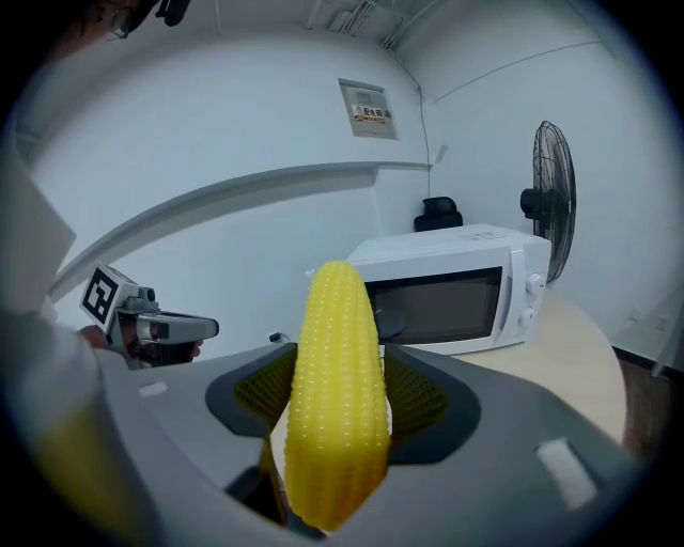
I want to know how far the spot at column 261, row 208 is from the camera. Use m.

I'd say 0.94 m.

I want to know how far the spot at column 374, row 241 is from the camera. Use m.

I'd say 0.51 m.

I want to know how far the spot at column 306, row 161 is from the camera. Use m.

I'd say 0.86 m.

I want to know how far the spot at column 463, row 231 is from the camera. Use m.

I'd say 0.38 m.

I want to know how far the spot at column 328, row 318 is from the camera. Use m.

I'd say 0.09 m.

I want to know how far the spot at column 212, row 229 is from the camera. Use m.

I'd say 0.84 m.

